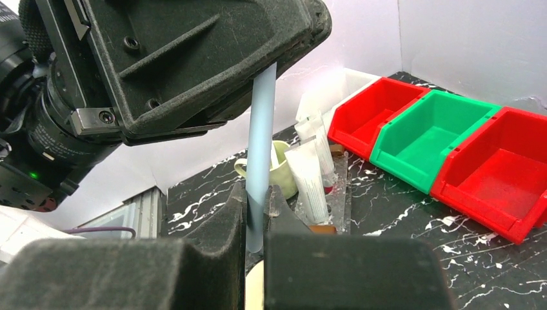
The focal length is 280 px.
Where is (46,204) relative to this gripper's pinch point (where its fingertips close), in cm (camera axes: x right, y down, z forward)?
(-16.9, 1.9, 6.5)

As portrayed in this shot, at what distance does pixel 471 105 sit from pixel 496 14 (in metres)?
0.171

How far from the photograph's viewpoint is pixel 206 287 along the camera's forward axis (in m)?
0.048

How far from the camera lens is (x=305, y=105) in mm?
678

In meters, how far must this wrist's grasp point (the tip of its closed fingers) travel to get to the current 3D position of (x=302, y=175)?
0.233

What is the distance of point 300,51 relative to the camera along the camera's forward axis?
0.105 metres

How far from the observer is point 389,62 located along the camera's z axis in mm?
750

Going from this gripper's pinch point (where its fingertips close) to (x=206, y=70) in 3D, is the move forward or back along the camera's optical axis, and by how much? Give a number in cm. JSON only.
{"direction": "back", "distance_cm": 4.2}

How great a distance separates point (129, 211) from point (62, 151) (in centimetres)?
57.7

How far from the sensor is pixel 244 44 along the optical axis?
98 mm

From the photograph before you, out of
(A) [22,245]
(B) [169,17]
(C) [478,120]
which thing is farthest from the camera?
(C) [478,120]

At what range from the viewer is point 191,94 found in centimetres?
10.4

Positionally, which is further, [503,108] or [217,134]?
[217,134]

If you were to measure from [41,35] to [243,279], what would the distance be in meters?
0.179

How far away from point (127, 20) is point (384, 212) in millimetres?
443

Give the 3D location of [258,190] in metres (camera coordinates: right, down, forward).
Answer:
(-0.007, 0.015, 0.125)

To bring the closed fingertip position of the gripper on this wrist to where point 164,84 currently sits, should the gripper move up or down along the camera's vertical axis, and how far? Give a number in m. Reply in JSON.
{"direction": "up", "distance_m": 0.049}

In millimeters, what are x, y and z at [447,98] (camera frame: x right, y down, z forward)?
(312, -107, 499)

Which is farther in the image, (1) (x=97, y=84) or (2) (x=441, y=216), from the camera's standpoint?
(2) (x=441, y=216)

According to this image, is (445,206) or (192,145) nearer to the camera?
(445,206)

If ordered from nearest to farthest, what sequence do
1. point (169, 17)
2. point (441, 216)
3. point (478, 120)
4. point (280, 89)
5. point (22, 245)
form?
1. point (169, 17)
2. point (22, 245)
3. point (441, 216)
4. point (478, 120)
5. point (280, 89)

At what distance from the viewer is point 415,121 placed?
0.520 m

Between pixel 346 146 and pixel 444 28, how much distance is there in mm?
335

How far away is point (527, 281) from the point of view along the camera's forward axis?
1.079 ft

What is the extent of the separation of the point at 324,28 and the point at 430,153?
19.57 inches

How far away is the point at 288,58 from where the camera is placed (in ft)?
0.351

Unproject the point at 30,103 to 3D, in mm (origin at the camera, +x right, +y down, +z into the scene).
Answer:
(-157, -35, 179)
